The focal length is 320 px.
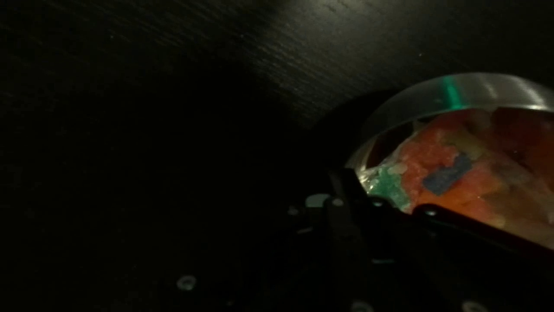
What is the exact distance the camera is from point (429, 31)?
195 millimetres

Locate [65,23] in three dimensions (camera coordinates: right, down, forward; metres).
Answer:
(-0.116, -0.073, 0.174)

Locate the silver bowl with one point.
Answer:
(433, 98)

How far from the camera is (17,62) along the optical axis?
0.178m

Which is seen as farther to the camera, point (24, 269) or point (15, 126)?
point (24, 269)

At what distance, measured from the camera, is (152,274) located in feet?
0.794

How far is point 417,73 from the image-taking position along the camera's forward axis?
20.5cm

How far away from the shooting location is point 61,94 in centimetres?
18.7

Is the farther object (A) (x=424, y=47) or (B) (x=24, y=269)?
(B) (x=24, y=269)

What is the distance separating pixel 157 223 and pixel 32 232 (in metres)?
0.083

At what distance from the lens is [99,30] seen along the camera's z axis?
177 mm

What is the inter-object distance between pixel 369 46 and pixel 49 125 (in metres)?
0.201

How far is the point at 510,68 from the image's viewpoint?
0.210m

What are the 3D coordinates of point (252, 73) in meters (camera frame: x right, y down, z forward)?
(-0.016, -0.051, 0.194)

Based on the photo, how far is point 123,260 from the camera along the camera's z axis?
9.24 inches

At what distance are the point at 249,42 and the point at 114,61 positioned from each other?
0.258 feet

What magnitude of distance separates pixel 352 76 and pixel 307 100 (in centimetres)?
3.2
